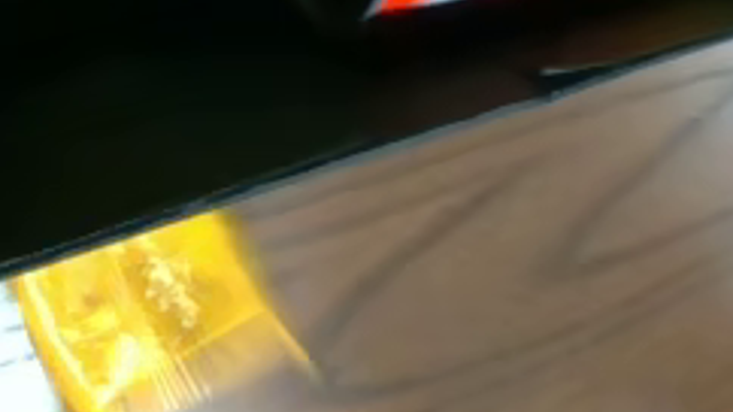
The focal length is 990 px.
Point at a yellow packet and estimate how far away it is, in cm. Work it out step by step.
Pixel: (152, 325)
Opposite edges: (44, 364), (258, 280)
Size in the image = sqrt((258 - 44)^2 + (364 - 280)^2) = 230 px
Actual size ≈ 5.9 cm
Depth = focal length * actual size / size in the image = 990 * 5.9 / 230 = 25.4 cm
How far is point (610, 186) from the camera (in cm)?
33.9
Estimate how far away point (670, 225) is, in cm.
36.7
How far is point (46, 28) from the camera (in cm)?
21.4
